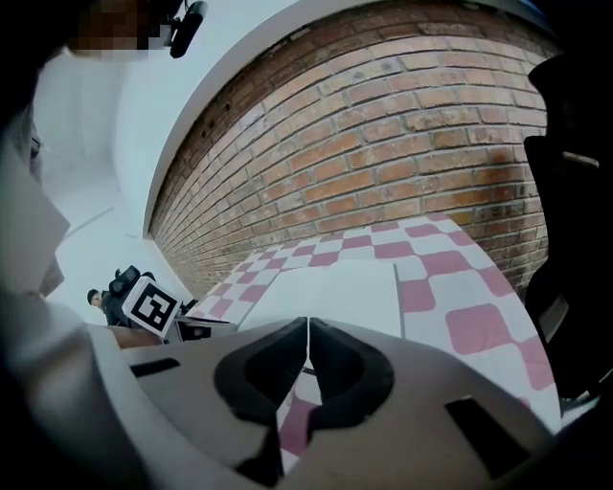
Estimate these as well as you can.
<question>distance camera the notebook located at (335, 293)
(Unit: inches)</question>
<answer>I'd estimate 10.2 inches.</answer>
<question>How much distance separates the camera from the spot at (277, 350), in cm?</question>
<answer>It's about 7.0 centimeters away.</answer>
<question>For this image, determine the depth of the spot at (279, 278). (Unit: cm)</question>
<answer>Roughly 38.1 centimeters.</answer>
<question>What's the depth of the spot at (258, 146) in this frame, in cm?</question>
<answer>Its depth is about 44.7 centimeters.</answer>
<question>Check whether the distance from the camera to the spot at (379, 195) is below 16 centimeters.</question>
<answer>no</answer>
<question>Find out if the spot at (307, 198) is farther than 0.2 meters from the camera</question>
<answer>yes</answer>
